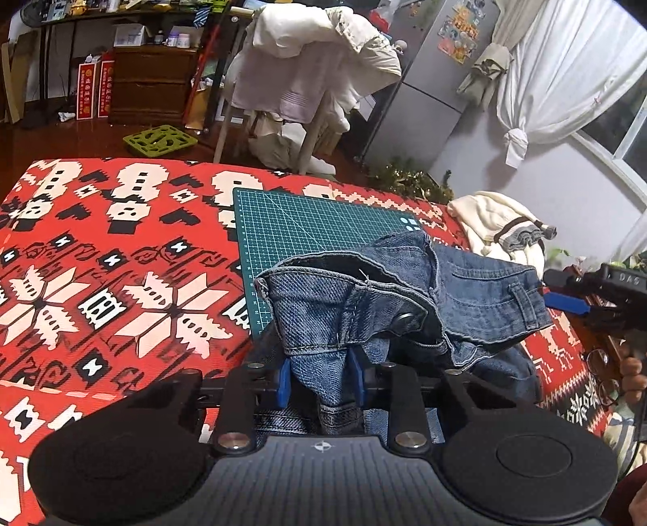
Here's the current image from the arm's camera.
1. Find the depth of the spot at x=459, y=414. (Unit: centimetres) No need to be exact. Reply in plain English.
The spot at x=459, y=414 sits 7cm from the camera.
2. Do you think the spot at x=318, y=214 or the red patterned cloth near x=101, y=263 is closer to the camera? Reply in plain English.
Depth-wise, of the spot at x=318, y=214 and the red patterned cloth near x=101, y=263, the nearer is the red patterned cloth near x=101, y=263.
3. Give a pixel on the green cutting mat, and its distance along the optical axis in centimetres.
x=307, y=231, 35cm
